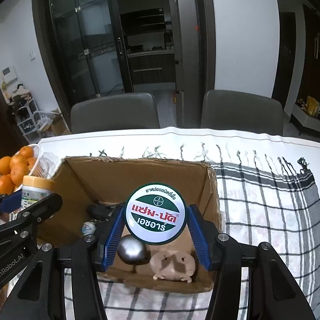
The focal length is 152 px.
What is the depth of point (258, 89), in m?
0.968
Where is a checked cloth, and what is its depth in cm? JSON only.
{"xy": [263, 209], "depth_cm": 27.2}
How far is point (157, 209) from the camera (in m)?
0.110
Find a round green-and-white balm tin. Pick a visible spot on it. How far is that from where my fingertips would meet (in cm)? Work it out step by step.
Where the fingertips would meet: at (156, 211), depth ≈ 12.9 cm
Round green-and-white balm tin: at (155, 213), depth ≈ 10.9 cm
Ahead = object depth - fingertip depth = 10.9 - 12.9 = -2.0 cm
Right of the fingertips ≈ -0.1 cm
Down from the fingertips ≈ -0.4 cm
Total distance = √(ahead² + right² + down²) = √((-2.0)² + (-0.1)² + (-0.4)²) = 2.0 cm
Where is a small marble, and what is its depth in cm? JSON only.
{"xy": [88, 227], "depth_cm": 26.7}
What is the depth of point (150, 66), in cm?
253.8
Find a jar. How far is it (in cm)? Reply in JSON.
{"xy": [34, 191], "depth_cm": 11.0}
